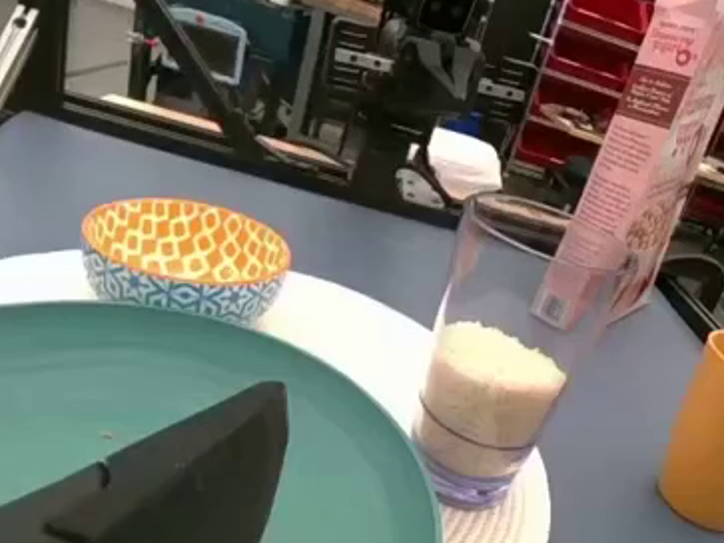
1. Figure out the three-component gripper-frame offset to the orange cup near (707,478). Answer in metres.
0.135 meters right, 0.168 meters down, 0.207 meters forward
